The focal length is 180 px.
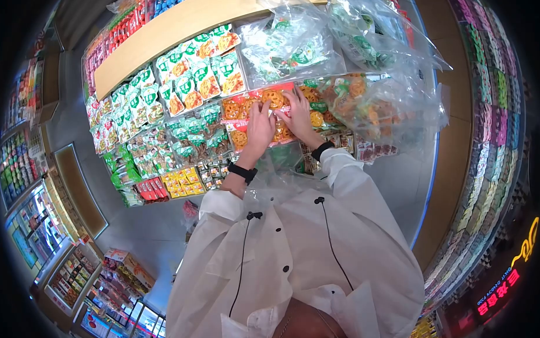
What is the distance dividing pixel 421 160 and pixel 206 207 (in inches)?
76.83

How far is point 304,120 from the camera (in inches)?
20.84

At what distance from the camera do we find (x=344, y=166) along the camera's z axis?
41.8 cm

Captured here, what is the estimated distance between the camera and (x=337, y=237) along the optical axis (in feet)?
0.892

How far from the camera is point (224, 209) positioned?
37.8 cm

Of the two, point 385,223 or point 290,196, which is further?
point 290,196

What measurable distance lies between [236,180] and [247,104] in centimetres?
28.0

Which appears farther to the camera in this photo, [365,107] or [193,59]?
[365,107]

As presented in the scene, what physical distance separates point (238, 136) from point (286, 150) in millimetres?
255

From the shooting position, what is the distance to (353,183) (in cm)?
37.8

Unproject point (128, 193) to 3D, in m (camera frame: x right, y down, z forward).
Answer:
(-1.007, 0.174, 0.964)

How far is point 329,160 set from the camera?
45.3 centimetres

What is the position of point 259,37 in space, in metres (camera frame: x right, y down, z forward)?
(-0.028, -0.337, 0.368)

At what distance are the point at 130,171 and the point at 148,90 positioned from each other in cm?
57.9

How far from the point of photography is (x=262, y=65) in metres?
0.412

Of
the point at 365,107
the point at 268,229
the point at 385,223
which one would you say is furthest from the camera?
the point at 365,107

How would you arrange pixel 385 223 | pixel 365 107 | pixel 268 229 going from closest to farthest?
pixel 385 223, pixel 268 229, pixel 365 107

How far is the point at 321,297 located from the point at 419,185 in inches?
81.80

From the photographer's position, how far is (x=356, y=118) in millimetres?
482

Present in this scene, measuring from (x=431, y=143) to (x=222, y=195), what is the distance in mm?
2021

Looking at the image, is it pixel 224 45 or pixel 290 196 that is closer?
pixel 224 45

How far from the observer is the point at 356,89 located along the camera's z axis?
44.0cm

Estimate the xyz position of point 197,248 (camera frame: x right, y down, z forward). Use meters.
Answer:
(-0.139, 0.151, 0.297)
